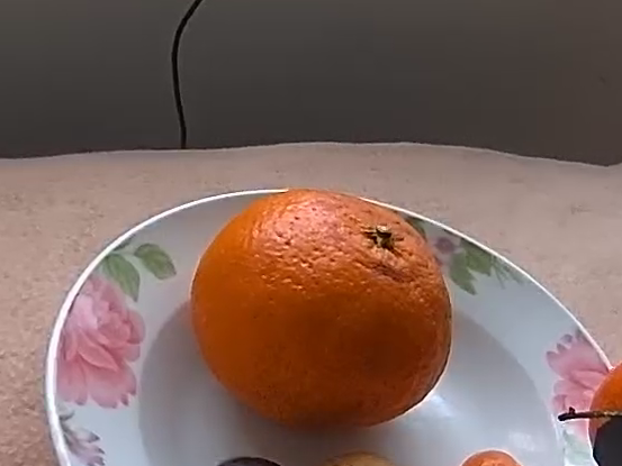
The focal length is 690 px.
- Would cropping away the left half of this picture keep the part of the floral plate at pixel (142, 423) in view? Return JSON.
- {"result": "no"}
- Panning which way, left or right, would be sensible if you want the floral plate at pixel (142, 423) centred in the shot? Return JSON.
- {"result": "left"}
